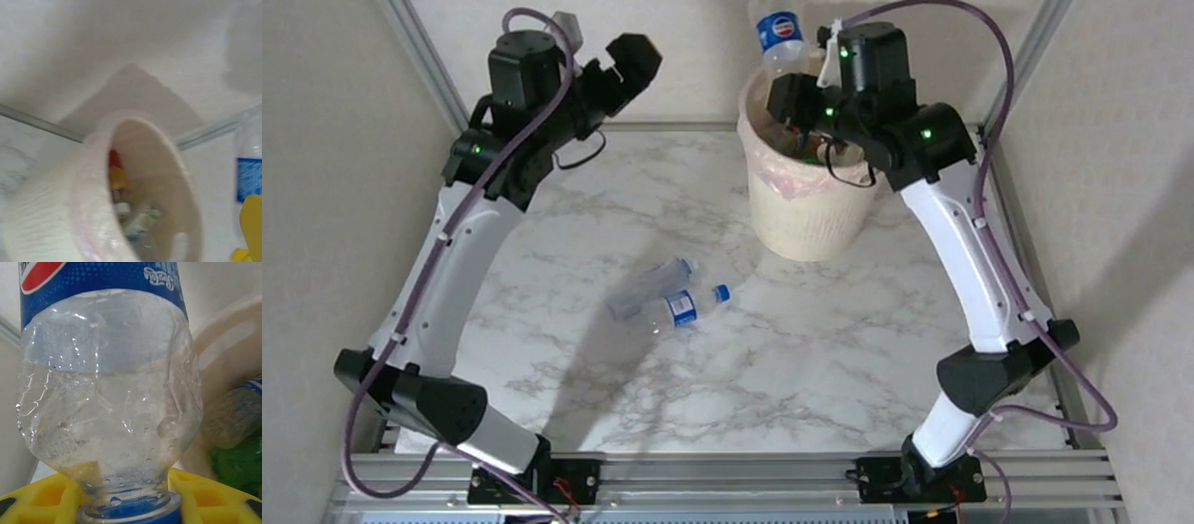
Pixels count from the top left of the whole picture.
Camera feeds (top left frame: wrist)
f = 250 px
<question>What is the depth value of the bin at (44, 225)?</question>
<answer>Roughly 14.7 inches.</answer>
<question>What is the depth value of the surface at (197, 41)?</question>
<answer>Roughly 19.4 inches.</answer>
<question>What is the depth value of the surface at (75, 107)?</question>
<answer>Roughly 25.1 inches.</answer>
<question>What is the depth value of the surface at (49, 163)?</question>
<answer>Roughly 24.2 inches.</answer>
<question>What is the depth value of the surface at (232, 24)?</question>
<answer>Roughly 18.4 inches.</answer>
<question>What is the depth value of the surface at (10, 131)?</question>
<answer>Roughly 22.1 inches.</answer>
<question>What's the camera's distance to the surface at (224, 43)?</question>
<answer>It's 20.0 inches away.</answer>
